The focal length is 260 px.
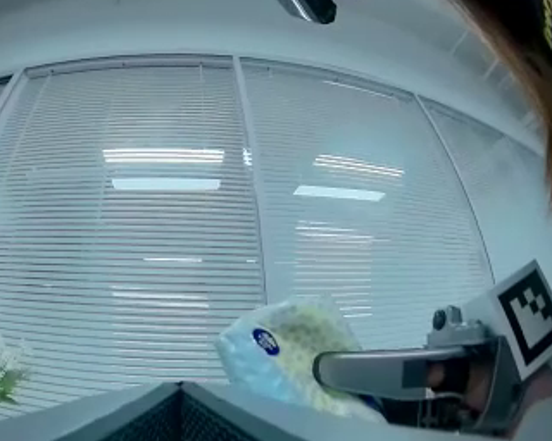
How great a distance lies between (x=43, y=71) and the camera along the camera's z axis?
0.90 meters

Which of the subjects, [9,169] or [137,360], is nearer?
[137,360]

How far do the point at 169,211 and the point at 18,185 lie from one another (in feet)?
1.93

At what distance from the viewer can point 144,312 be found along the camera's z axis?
1.972ft

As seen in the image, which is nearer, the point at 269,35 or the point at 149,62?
the point at 149,62

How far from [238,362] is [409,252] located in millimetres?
974

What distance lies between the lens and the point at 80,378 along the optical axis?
1.502ft

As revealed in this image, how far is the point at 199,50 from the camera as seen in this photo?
3.843 feet

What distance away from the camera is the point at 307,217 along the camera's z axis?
2.977ft

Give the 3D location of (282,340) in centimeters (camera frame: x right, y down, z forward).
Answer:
(0.8, 8.6, 18.3)

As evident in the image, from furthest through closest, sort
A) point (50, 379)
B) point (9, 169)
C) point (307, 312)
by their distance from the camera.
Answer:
point (9, 169), point (50, 379), point (307, 312)

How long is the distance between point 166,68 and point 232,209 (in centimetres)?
84.6

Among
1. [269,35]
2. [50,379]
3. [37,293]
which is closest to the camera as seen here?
[50,379]

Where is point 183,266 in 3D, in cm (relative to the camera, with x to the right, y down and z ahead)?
(-25.7, 12.9, 70.0)

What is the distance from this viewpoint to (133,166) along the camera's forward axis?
0.81m

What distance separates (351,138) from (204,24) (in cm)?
103.6

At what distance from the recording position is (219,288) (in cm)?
70.3

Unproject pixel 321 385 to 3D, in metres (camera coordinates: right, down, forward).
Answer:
(0.042, 0.121, 0.181)

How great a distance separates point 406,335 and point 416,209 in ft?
1.68

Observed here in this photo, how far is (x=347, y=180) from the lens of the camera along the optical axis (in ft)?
3.45

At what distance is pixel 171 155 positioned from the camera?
873mm

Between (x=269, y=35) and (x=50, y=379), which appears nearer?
(x=50, y=379)

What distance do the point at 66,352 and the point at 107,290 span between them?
21.3 cm
